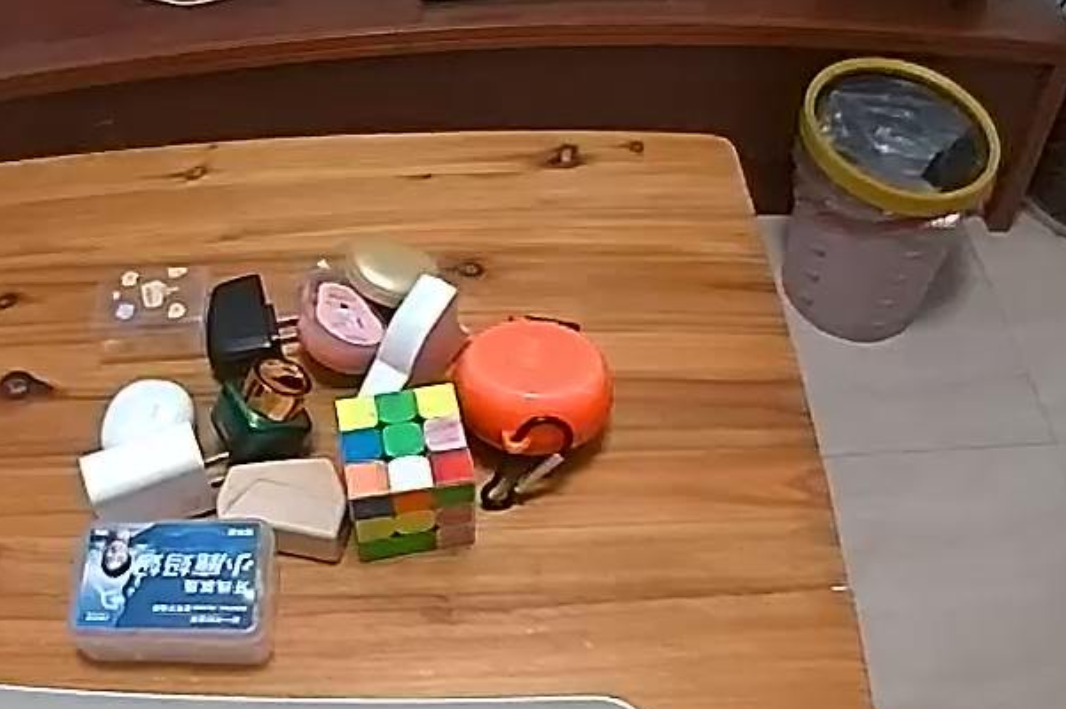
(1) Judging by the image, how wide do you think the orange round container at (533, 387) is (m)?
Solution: I'd say 0.073 meters.
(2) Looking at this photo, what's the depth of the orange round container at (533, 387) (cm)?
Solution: 49.0 centimeters or so.
